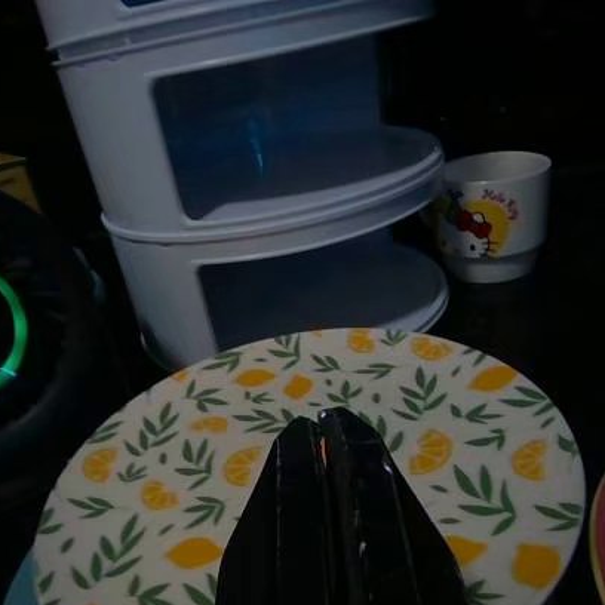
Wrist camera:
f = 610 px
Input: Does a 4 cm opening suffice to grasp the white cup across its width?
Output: nope
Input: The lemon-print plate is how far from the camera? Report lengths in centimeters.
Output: 23
